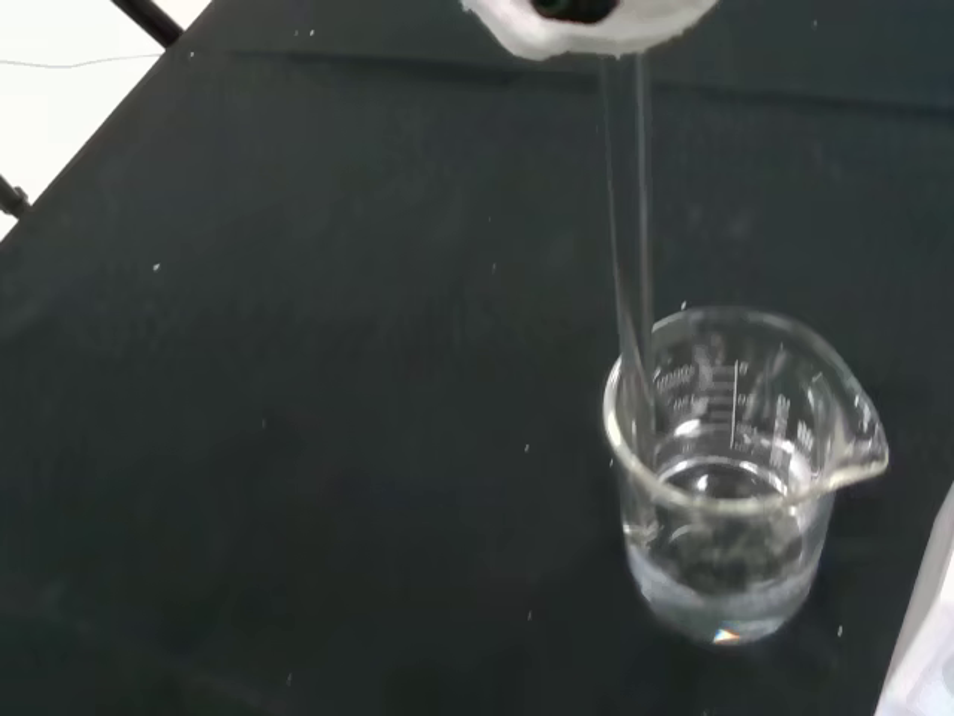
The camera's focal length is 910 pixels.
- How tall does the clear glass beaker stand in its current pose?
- About 9.7 cm
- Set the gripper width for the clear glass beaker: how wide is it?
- About 7.9 cm
